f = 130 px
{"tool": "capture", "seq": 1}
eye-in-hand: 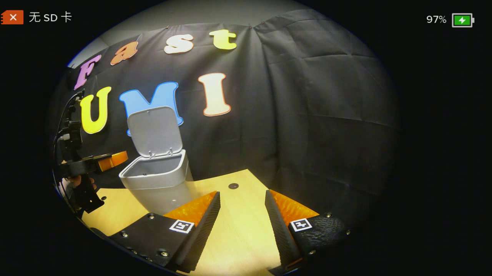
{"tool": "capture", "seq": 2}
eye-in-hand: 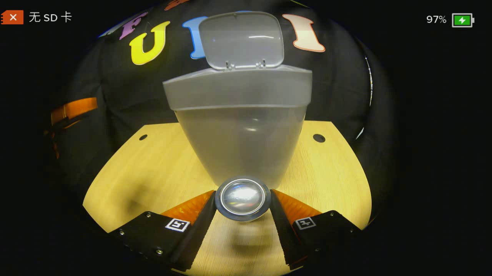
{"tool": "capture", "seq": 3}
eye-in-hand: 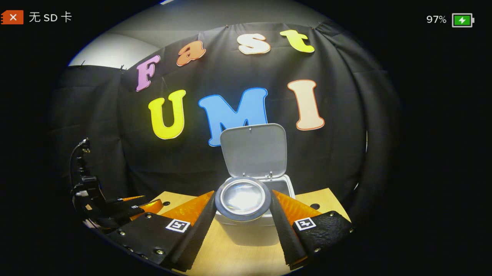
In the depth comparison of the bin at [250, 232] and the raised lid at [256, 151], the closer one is the bin.
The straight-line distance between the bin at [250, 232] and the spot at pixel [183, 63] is 92.4 cm.
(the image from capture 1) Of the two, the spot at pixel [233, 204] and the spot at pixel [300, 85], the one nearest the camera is the spot at pixel [233, 204].
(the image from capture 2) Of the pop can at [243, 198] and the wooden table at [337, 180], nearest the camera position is the pop can.
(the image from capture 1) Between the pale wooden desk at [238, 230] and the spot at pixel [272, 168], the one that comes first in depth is the pale wooden desk at [238, 230].
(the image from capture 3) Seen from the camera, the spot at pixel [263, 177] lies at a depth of 38.6 cm.
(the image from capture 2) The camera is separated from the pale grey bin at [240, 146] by 18.8 cm.
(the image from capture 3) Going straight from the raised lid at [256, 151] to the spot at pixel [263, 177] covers 10.6 cm.
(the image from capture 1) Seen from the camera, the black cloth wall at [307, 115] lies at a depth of 62.7 cm.
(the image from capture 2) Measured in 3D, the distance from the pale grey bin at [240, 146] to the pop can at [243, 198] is 9.1 cm.
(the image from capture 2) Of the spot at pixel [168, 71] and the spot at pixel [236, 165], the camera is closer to the spot at pixel [236, 165].
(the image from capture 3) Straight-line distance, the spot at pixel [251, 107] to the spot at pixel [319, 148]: 45.3 cm.
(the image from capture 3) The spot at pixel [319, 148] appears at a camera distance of 59.9 cm.
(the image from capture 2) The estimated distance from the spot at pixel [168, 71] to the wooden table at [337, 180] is 86.0 cm.
